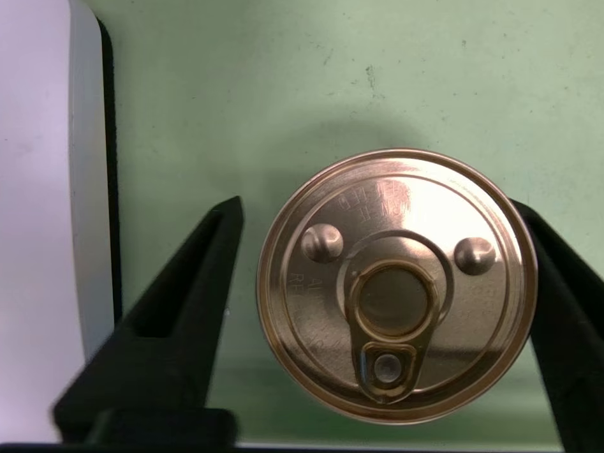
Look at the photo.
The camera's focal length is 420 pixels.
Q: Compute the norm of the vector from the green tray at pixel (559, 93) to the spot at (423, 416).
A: The distance is about 103 mm.
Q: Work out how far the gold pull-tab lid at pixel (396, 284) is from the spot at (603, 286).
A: Somewhere around 42 mm.
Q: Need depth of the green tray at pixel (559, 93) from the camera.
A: Estimated at 122 mm.
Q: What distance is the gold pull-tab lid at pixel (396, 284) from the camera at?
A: It's about 96 mm away.
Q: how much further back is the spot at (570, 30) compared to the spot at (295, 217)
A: About 23 mm further away.
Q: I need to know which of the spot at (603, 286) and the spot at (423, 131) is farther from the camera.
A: That would be the spot at (423, 131).
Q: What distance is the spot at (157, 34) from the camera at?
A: Depth: 131 mm.
